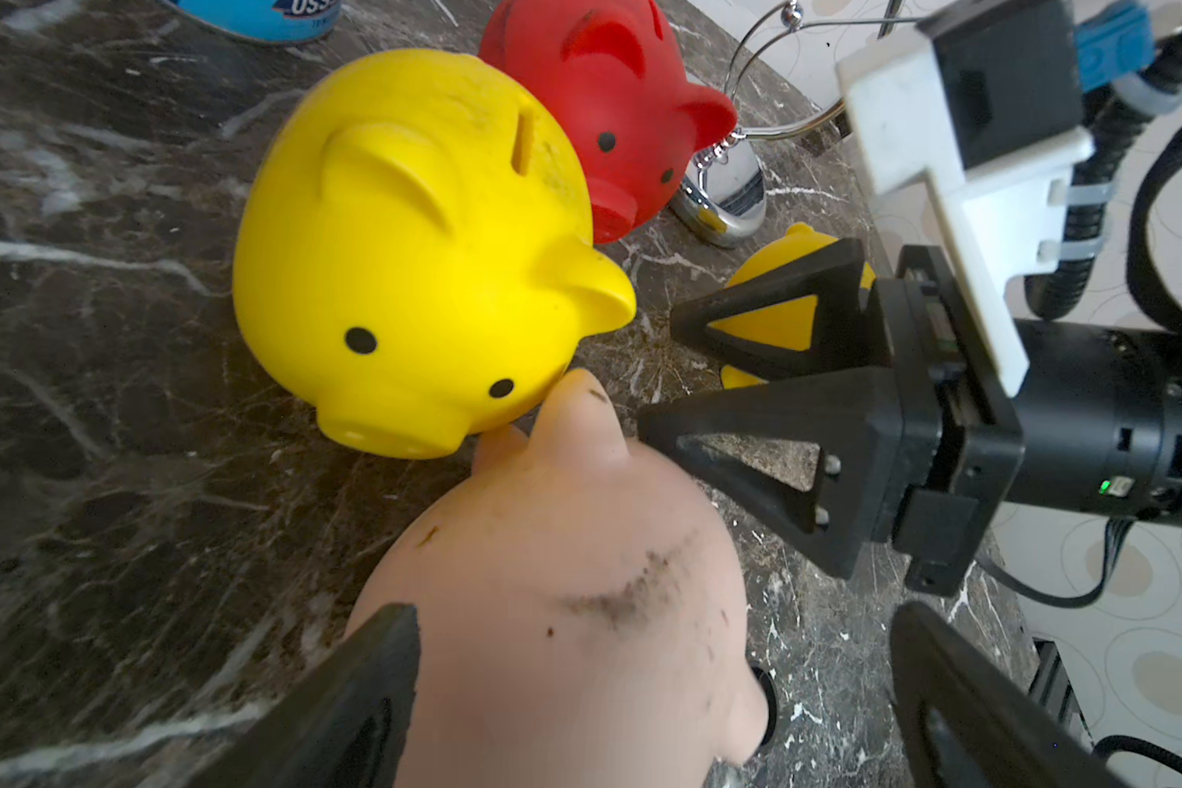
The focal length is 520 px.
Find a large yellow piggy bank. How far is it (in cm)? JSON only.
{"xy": [426, 284], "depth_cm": 12.2}
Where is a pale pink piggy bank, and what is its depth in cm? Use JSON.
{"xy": [566, 569], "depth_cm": 11.8}
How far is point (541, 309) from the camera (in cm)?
14.1
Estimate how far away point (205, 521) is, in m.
0.149
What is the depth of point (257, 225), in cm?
11.8
